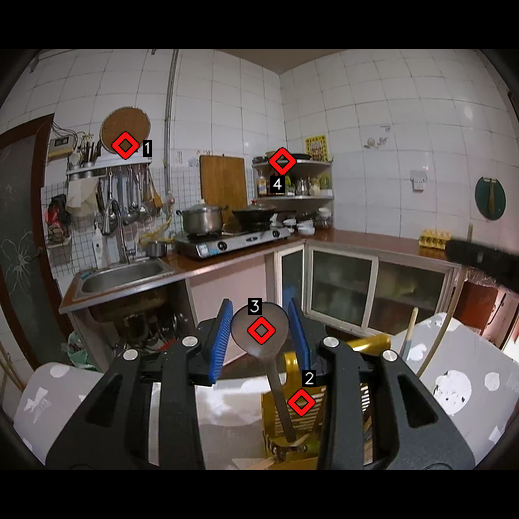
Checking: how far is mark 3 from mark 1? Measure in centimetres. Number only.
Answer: 143.9
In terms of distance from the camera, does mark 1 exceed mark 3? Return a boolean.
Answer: True
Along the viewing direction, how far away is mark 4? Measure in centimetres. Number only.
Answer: 158.2
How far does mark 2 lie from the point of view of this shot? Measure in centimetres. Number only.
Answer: 15.5
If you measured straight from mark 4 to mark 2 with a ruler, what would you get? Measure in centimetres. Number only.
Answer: 172.1
